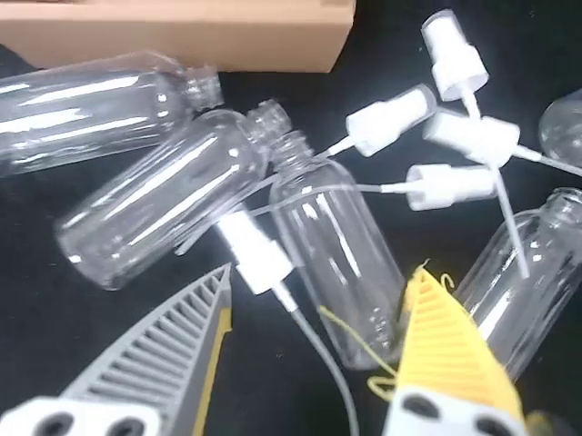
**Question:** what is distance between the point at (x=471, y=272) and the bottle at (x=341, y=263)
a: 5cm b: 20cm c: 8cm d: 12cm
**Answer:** c: 8cm

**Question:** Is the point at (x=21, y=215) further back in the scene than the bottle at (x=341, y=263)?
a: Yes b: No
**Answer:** a: Yes

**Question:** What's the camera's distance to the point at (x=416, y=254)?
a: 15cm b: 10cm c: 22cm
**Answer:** c: 22cm

